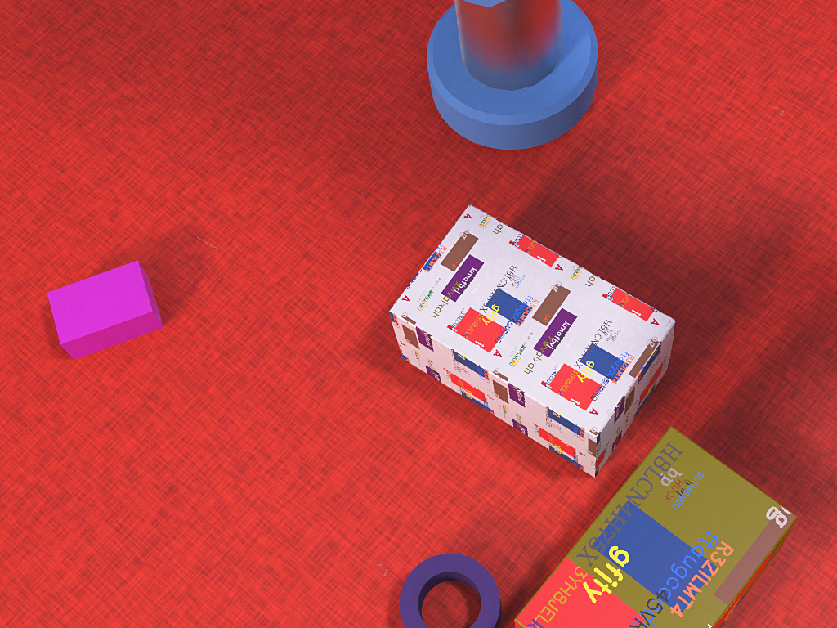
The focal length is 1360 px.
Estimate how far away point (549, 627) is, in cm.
63.0
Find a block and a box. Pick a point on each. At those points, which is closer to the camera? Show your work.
Block: at (105, 310), depth ≈ 76.7 cm
Box: at (533, 338), depth ≈ 68.7 cm
Depths: 68.7 < 76.7
Closer to the camera: box
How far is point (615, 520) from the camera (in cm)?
64.7
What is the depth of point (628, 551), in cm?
64.1
